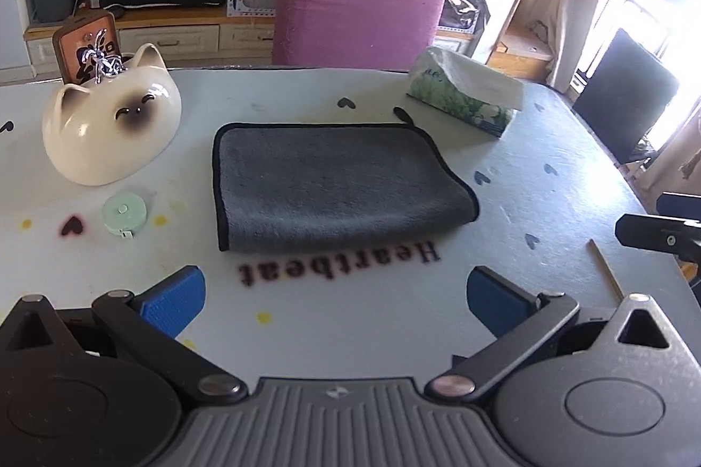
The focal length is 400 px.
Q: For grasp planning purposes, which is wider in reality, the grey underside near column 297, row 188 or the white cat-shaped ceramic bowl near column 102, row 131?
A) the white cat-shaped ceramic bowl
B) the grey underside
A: B
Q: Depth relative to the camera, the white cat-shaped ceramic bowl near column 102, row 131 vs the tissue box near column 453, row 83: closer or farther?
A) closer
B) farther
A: A
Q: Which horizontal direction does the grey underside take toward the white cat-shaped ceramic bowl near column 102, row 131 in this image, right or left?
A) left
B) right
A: A
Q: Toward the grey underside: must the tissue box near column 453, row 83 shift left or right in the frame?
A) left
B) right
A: A
